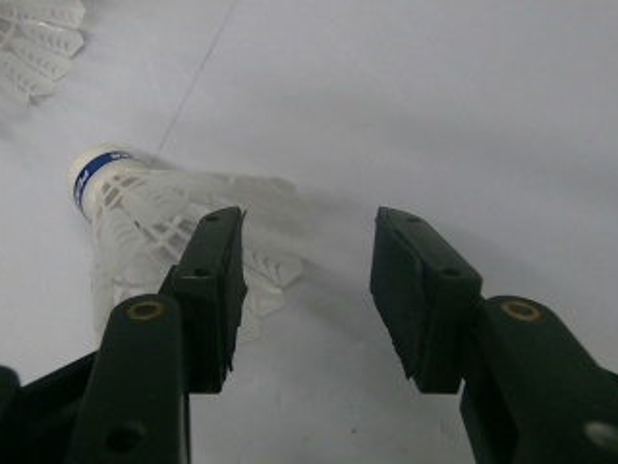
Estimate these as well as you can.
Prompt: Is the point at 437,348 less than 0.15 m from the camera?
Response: yes

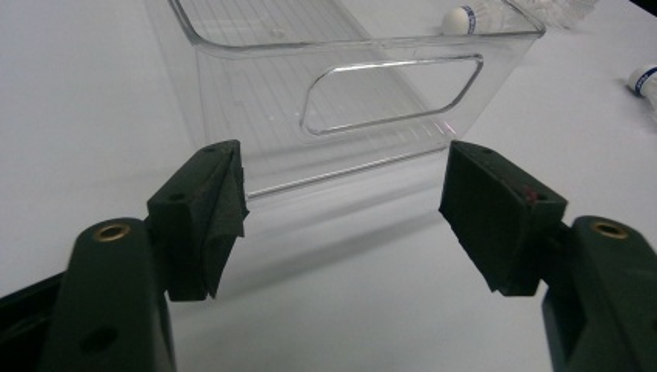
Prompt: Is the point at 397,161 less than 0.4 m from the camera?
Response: yes

